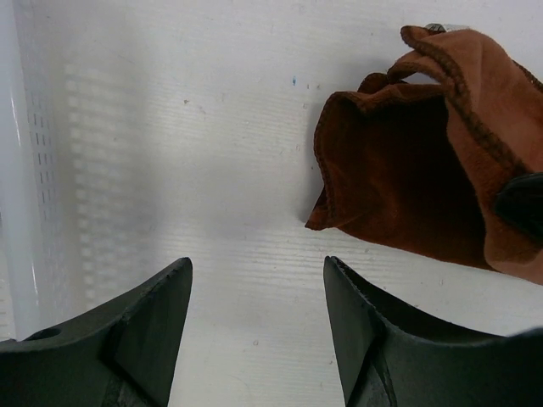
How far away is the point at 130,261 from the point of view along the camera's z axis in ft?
0.782

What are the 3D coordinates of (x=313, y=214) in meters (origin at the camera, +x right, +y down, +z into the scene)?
(0.026, 0.006, 0.241)

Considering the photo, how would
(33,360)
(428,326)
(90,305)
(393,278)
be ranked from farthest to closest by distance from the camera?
(393,278), (90,305), (428,326), (33,360)

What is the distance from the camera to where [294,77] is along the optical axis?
235mm

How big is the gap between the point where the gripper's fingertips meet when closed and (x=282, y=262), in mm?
107

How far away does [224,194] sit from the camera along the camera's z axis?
0.788 feet

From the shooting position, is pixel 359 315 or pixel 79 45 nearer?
pixel 359 315

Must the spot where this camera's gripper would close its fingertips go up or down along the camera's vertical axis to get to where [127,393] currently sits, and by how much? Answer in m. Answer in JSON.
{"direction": "down", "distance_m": 0.022}

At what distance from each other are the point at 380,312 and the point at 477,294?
0.246 meters

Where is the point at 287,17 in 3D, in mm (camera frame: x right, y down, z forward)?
(7, -132, 229)

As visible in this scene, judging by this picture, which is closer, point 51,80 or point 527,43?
point 51,80

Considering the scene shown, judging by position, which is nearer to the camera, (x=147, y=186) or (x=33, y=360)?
(x=33, y=360)

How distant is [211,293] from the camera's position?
24.9 cm

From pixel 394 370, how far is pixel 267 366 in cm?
22.1

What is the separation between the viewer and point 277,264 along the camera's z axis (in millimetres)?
252

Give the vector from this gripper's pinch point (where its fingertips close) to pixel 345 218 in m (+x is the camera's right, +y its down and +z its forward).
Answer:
(0.057, -0.016, 0.087)

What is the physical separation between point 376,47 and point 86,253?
25.6 centimetres

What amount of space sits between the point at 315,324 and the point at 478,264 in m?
0.142

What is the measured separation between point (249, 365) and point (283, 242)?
0.339 ft

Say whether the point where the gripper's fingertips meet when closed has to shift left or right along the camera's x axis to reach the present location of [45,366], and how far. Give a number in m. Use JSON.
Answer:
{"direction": "left", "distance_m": 0.028}

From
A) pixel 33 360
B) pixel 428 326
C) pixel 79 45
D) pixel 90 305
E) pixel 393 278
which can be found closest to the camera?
pixel 33 360

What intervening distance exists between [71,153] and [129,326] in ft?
0.617

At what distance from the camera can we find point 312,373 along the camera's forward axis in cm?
26.9

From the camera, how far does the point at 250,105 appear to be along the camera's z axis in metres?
0.234

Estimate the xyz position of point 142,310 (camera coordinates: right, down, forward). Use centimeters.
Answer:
(-3.7, 2.8, 8.9)

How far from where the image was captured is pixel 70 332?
2.76 inches

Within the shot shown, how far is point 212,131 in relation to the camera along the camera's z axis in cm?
23.3
